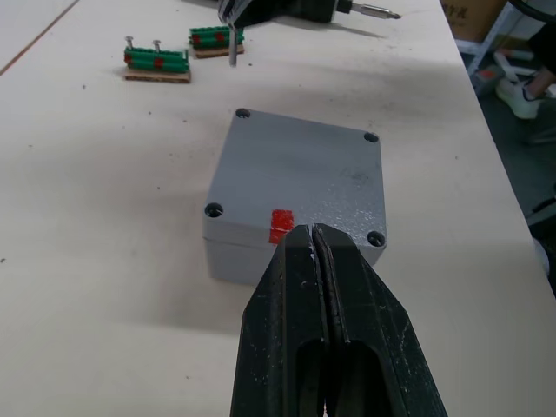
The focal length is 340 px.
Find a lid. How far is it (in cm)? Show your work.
Pixel: (299, 169)
Endpoints: (214, 174), (382, 187)
Span in the image = √((382 − 214)² + (187 − 174)²) = 169 px
Physical span ≈ 7.6 cm
Depth = focal length × physical span / span in the image = 340 × 7.6 / 169 = 15.3 cm
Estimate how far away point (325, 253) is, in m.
0.077
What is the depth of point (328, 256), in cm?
7.5
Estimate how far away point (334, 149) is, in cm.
16.7
